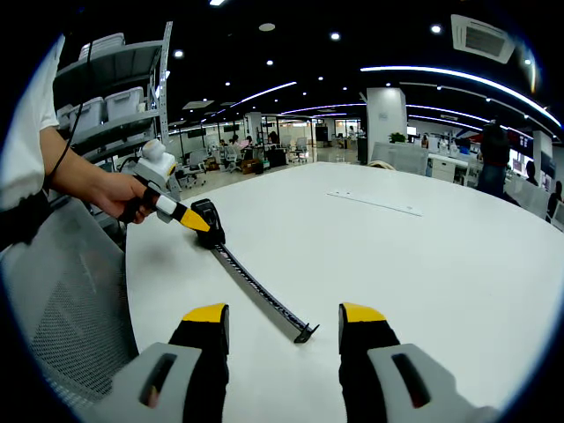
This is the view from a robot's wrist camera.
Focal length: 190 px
* **farther from camera (the point at column 387, row 294 vs the point at column 222, row 166):** point at column 222, row 166
* **depth reading for the point at column 250, row 372 (mm):** 128
* **the point at column 312, row 338–the point at column 296, row 181 distance (mm):** 649
* **the point at column 312, row 338 depth (mm):** 161
* **the point at column 296, row 181 distance from lens (mm):** 751
* **depth to the point at column 395, row 206 (mm):** 442
* **lens-to-point at column 241, row 146 distance (mm):** 5082
